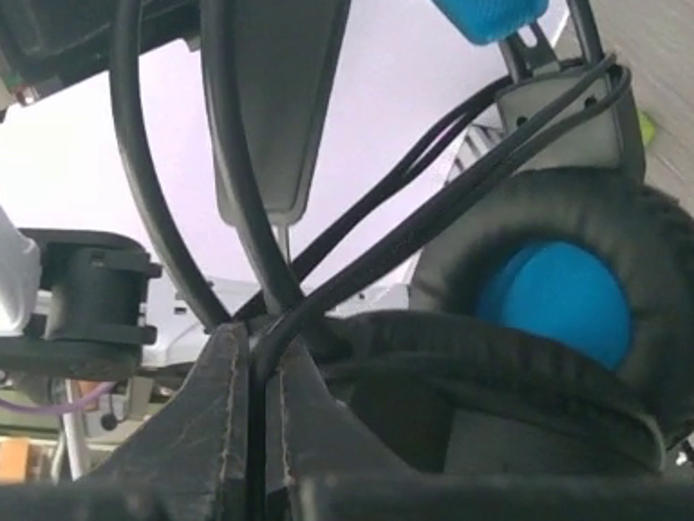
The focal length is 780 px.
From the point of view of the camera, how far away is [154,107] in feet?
2.572

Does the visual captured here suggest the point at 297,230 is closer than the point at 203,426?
No

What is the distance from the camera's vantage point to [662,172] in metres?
0.580

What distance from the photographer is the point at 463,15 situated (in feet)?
0.863

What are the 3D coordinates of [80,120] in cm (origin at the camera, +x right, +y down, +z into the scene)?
(-27.2, -14.3, 77.3)

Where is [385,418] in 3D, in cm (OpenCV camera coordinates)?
(0.9, 4.0, 20.0)

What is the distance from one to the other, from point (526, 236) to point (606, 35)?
1.513ft

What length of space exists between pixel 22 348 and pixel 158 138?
371 mm

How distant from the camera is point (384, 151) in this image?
0.871m

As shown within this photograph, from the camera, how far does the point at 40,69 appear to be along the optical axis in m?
0.187

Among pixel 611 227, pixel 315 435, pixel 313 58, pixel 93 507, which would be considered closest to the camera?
pixel 93 507

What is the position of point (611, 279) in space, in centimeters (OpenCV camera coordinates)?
(8.3, 0.6, 25.5)

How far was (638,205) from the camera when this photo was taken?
25.2 centimetres

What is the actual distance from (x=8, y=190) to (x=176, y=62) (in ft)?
0.764

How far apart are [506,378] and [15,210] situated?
2.427 ft

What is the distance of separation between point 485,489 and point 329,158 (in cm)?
83.8

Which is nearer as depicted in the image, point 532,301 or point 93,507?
point 93,507

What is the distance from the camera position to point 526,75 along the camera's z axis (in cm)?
27.8

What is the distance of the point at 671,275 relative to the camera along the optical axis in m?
0.246

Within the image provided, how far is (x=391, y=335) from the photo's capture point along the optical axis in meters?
0.204

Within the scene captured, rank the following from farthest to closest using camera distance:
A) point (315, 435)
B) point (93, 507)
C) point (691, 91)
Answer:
point (691, 91) > point (315, 435) > point (93, 507)

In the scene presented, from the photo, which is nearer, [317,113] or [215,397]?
[215,397]
